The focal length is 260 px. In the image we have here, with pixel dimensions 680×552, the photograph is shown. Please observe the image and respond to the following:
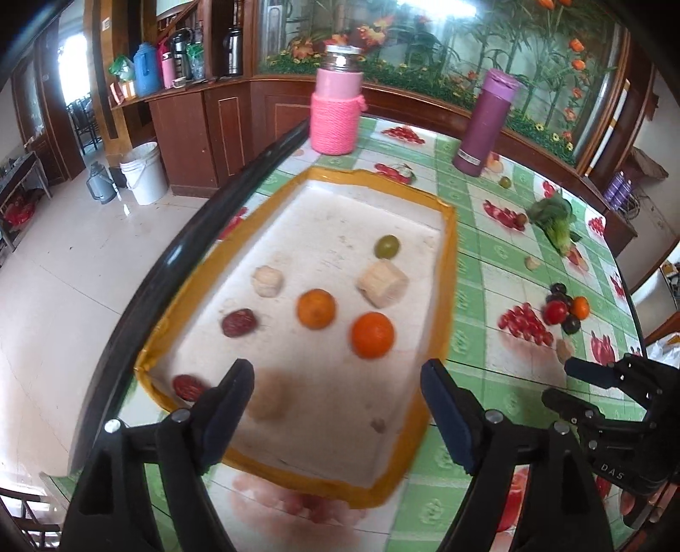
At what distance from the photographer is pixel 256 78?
2.949 feet

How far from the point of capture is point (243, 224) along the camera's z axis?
0.221 meters

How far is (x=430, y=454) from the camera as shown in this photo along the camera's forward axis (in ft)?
0.528

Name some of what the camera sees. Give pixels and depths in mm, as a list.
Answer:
- beige block [383, 283]: 207 mm
- green fruit [387, 246]: 248 mm
- leafy green vegetable [553, 221]: 325 mm
- pink knitted jar [336, 111]: 312 mm
- purple flask [485, 123]: 325 mm

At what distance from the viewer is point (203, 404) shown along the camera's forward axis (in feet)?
0.246

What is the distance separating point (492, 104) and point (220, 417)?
1.681 feet

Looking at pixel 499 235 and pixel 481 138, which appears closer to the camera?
pixel 499 235

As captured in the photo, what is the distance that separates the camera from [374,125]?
48.2 cm

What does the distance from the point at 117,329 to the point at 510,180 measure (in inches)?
25.87

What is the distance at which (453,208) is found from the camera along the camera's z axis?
0.852ft

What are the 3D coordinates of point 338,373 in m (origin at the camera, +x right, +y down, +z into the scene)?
(0.002, 0.062, 0.192)

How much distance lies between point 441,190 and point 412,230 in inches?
5.29

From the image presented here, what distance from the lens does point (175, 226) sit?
1.280 m

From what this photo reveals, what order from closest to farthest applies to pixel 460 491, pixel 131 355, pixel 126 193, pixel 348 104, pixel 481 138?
pixel 460 491, pixel 131 355, pixel 348 104, pixel 481 138, pixel 126 193

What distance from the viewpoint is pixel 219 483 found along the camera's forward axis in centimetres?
13.5

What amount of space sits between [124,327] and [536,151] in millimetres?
1517

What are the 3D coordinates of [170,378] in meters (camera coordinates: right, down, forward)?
(-0.131, 0.068, 0.168)

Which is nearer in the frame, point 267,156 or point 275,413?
point 275,413
